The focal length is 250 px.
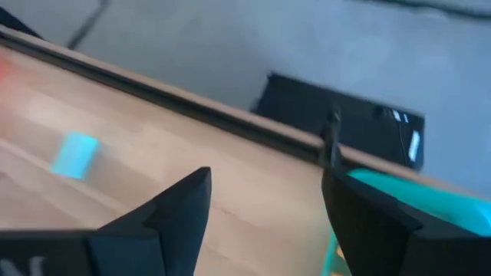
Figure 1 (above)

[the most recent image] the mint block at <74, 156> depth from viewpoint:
0.349 meters
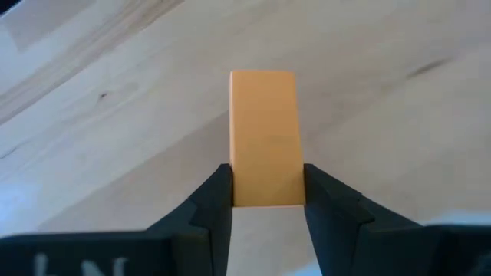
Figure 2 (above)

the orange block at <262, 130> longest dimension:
0.059 meters
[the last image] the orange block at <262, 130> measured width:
0.030 meters
